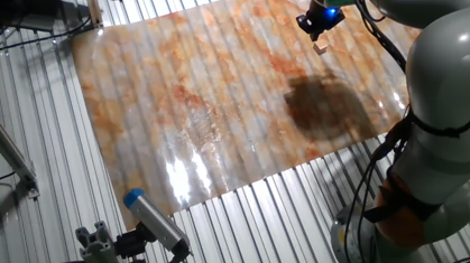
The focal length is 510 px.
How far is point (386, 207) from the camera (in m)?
0.957
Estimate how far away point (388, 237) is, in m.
0.967
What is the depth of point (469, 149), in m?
0.825
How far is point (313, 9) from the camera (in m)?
1.225
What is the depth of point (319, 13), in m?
1.218
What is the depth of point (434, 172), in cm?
87.6
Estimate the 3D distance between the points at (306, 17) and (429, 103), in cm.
54.0
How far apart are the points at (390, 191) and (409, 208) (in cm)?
4.6
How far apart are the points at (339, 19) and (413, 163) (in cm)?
49.5
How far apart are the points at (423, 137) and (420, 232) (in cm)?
19.9
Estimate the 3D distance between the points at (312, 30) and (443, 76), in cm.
60.8
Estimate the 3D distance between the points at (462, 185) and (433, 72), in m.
0.271
